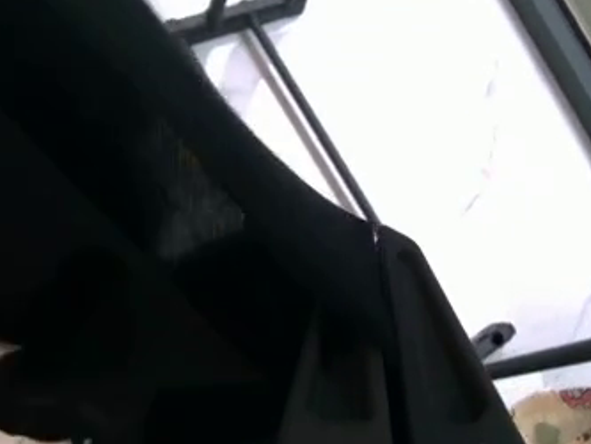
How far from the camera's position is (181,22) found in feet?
3.316

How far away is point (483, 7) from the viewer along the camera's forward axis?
1352 mm

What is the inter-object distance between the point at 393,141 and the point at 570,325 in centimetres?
51.2

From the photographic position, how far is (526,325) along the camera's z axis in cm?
107.6

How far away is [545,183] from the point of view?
48.20 inches

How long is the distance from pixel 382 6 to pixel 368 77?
192 mm

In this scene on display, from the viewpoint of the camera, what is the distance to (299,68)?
43.51 inches

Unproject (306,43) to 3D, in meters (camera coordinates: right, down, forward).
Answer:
(0.022, -0.342, 1.130)

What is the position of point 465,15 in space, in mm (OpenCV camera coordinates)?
(391, -472, 1325)

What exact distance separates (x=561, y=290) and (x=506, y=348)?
205 millimetres

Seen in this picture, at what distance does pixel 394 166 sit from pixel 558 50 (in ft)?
1.723

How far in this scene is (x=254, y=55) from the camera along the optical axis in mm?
1072

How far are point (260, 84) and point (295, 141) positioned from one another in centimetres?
12.3

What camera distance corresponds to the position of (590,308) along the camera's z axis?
114.6 cm

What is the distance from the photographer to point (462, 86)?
4.070 ft

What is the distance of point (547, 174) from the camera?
1237 millimetres

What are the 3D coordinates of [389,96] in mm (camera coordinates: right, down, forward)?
(189, -248, 1158)

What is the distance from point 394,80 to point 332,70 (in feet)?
0.453
